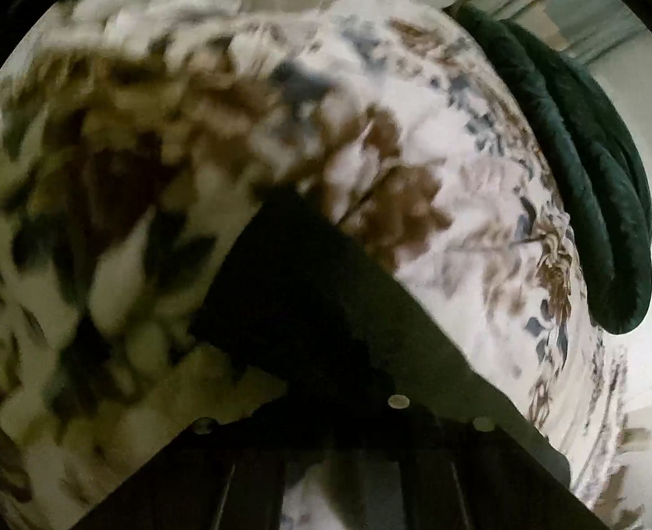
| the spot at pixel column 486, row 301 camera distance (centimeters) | 15.1 |
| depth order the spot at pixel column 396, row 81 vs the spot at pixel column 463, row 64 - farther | spot at pixel column 463, row 64 |
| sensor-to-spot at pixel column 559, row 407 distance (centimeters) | 18.1 |
